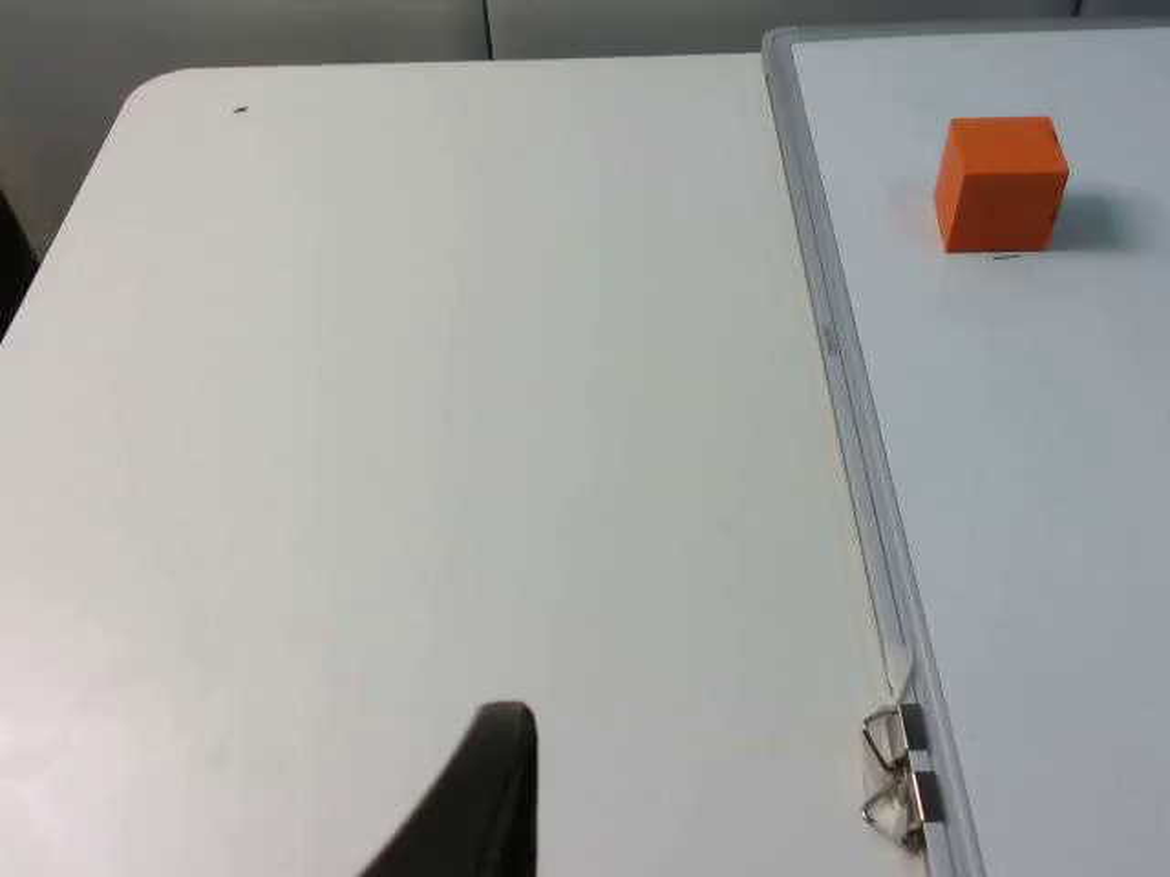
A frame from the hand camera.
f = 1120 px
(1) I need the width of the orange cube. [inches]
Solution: 2.5
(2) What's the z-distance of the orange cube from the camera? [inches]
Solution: 21.8
